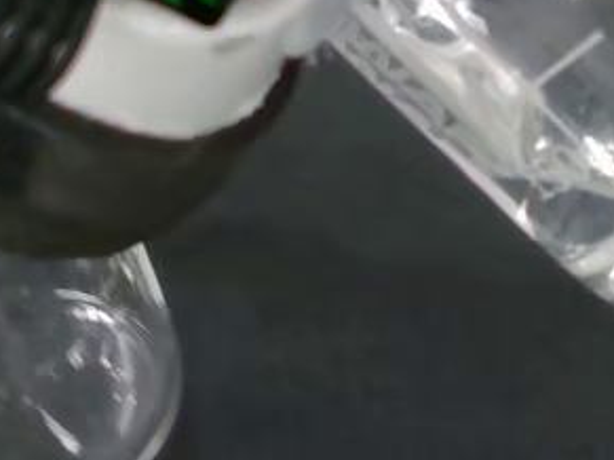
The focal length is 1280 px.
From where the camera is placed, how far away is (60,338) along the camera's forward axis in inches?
10.88

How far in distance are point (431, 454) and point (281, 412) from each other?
0.105ft

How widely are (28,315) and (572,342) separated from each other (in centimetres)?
11.6

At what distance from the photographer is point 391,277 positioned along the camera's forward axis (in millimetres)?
277

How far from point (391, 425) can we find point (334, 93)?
0.095 m

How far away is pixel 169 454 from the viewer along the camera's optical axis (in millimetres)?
256

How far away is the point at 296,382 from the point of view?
0.263 meters

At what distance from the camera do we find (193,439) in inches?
10.13

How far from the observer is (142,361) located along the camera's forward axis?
0.270 metres

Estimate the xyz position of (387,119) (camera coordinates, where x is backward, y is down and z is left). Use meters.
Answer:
(-0.307, -0.027, -0.019)

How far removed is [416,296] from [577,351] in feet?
0.119

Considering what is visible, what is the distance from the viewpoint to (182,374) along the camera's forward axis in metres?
0.268

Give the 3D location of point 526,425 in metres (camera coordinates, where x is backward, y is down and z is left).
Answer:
(-0.250, 0.038, -0.043)

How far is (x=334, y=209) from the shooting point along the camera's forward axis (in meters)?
0.291

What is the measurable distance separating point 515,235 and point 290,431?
0.222 ft

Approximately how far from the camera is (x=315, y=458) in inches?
9.89

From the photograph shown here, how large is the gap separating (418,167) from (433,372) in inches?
2.22

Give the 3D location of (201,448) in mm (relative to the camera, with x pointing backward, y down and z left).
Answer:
(-256, 43, 21)
